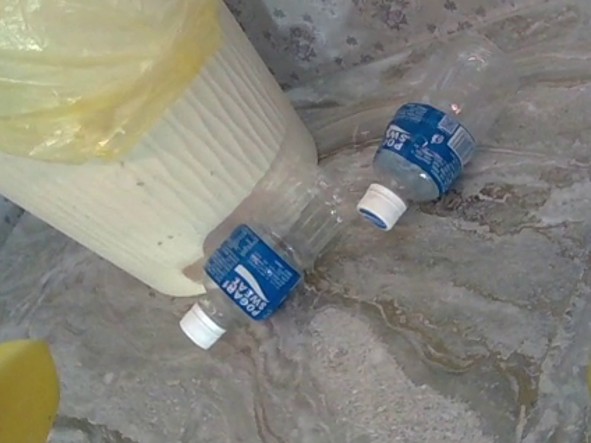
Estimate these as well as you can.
From the hand's current position, the bin @ (148, 169) is to the left.
